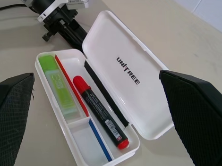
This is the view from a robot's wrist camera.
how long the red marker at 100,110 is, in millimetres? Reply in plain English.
The physical length of the red marker at 100,110 comes to roughly 126 millimetres.
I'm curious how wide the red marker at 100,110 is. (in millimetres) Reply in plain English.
The width across the red marker at 100,110 works out to 18 millimetres.
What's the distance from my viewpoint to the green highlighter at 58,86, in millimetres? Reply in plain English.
The green highlighter at 58,86 appears at a camera distance of 283 millimetres.
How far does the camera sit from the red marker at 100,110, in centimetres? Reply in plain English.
The camera sees the red marker at 100,110 at a depth of 27.0 centimetres.
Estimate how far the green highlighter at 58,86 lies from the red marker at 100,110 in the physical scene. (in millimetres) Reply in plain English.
Straight-line distance, the red marker at 100,110 to the green highlighter at 58,86: 71 millimetres.
